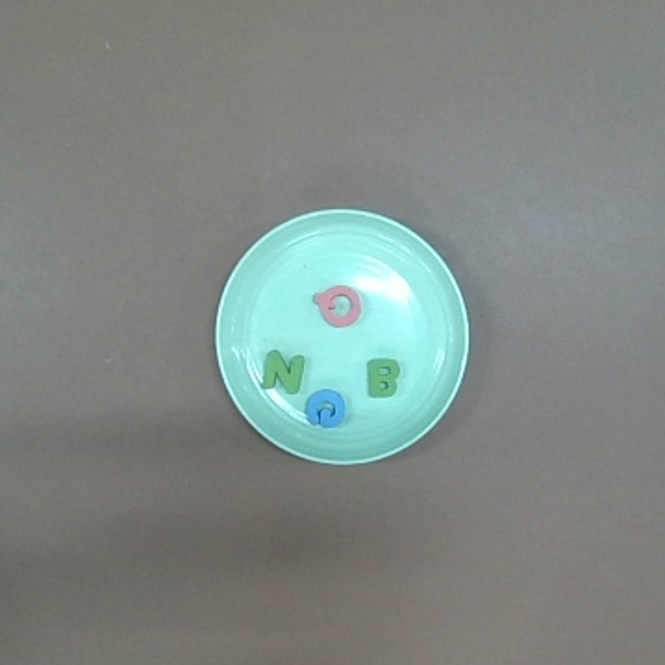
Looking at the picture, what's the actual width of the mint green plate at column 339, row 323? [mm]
197
